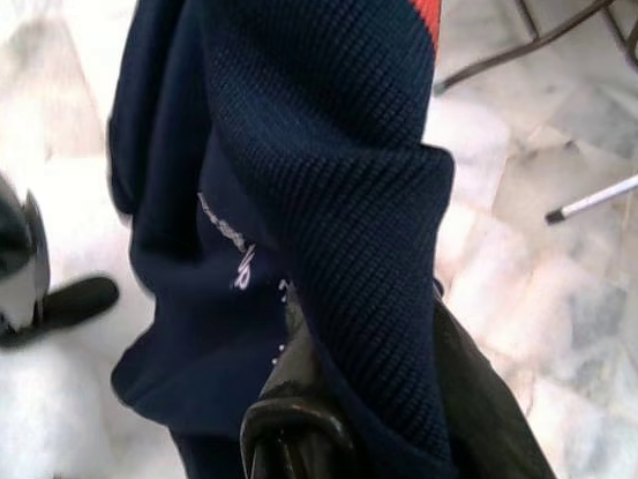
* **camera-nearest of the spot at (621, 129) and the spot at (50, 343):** the spot at (50, 343)
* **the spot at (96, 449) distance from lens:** 25.7 inches
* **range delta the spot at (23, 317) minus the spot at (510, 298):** -12.6 inches
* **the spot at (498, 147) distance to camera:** 41.3 inches
